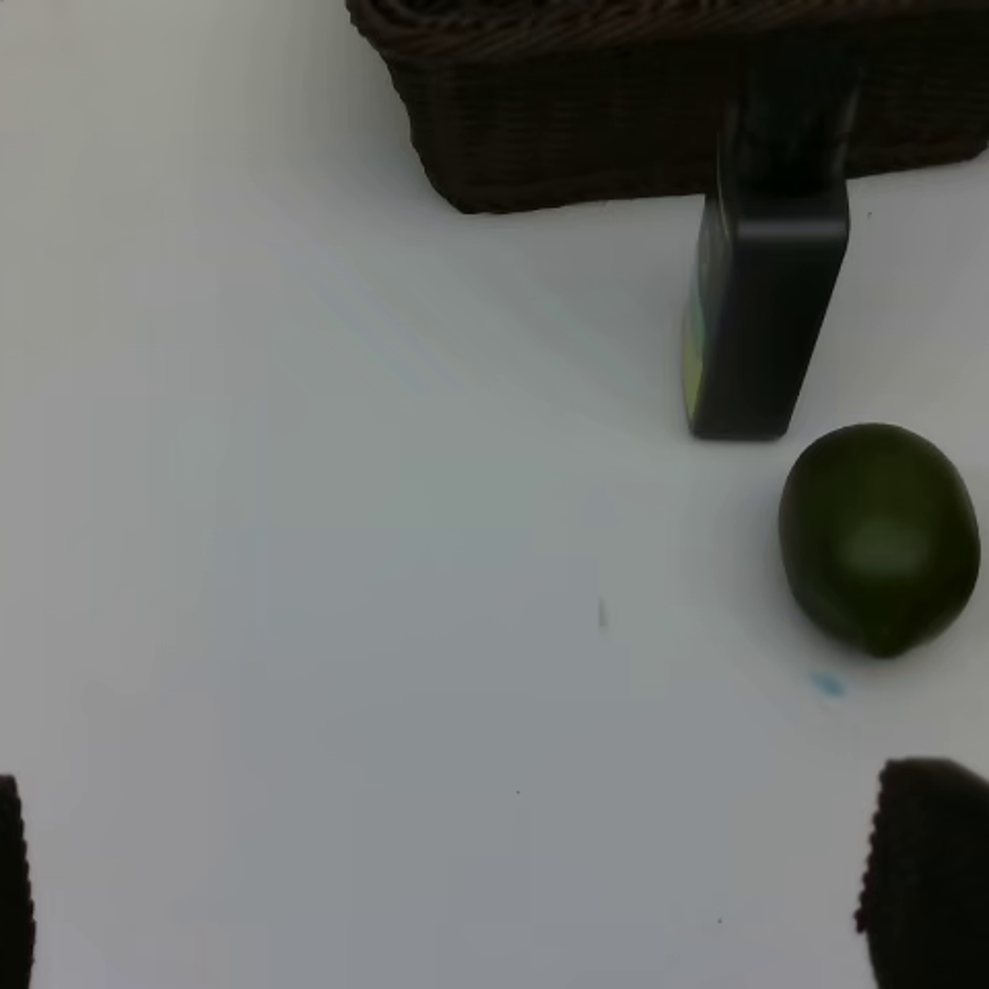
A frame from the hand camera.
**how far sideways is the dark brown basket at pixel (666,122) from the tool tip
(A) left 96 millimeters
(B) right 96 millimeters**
(B) right 96 millimeters

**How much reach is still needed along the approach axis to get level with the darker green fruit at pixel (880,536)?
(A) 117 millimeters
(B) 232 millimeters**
(B) 232 millimeters

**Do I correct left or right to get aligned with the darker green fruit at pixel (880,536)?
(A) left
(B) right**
(B) right

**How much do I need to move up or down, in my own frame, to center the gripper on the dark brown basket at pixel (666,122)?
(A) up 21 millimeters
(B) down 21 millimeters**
(A) up 21 millimeters

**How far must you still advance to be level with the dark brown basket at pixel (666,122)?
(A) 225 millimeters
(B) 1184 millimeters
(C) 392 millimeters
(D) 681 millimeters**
(C) 392 millimeters

